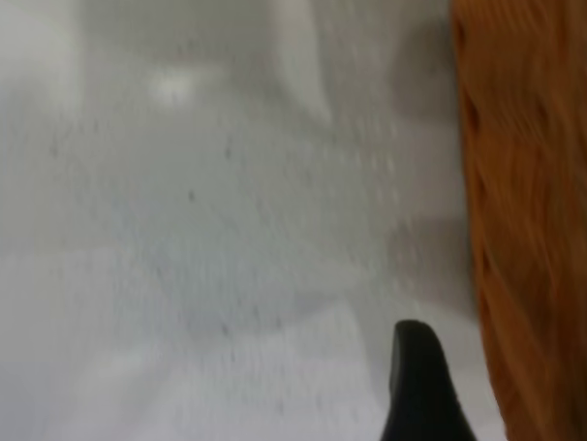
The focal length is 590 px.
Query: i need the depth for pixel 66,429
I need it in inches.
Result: 7.3 in.
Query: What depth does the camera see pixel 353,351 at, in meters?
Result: 0.206 m.
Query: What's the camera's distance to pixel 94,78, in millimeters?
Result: 159 mm.
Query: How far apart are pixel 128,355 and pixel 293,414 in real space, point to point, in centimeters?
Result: 6.2 cm.
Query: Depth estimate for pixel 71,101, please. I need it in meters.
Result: 0.159 m.
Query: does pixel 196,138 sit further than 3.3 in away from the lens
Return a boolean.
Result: True
